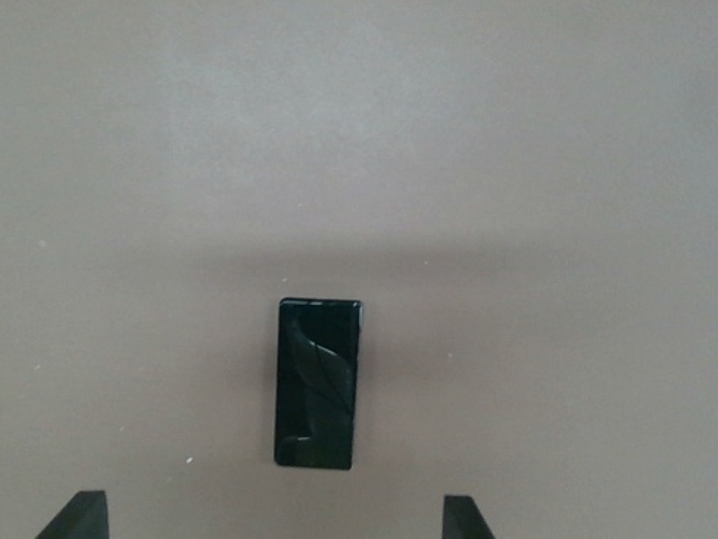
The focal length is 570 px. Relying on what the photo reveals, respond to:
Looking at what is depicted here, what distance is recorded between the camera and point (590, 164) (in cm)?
49.2

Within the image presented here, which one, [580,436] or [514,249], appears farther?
[580,436]

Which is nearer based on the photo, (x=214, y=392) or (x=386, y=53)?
(x=386, y=53)

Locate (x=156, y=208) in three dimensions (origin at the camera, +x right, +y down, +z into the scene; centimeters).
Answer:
(-17.2, -5.2, 47.6)

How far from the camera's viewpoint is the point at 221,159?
47.3 cm

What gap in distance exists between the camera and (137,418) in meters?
0.505

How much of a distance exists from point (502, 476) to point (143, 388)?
1.129 ft

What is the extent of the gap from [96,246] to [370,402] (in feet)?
0.914

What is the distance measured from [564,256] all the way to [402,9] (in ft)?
0.803

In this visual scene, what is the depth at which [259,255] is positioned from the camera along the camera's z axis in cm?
48.8

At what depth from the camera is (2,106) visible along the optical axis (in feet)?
1.493

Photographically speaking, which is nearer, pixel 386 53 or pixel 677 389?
pixel 386 53

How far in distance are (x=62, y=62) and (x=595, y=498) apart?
612 mm

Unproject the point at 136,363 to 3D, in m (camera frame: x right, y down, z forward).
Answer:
(-0.201, 0.084, 0.497)

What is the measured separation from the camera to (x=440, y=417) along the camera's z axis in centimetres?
52.2

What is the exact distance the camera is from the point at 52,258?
1.566 feet

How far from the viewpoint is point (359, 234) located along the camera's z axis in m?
0.491

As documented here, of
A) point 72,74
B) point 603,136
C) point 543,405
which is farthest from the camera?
point 543,405

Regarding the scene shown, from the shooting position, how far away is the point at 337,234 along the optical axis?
0.490 metres

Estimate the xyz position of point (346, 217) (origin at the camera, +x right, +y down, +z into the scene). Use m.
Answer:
(-0.011, -0.044, 0.487)

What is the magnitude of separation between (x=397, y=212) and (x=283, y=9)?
18.6cm

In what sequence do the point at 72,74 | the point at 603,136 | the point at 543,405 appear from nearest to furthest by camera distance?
the point at 72,74 → the point at 603,136 → the point at 543,405

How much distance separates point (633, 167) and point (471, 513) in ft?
1.435
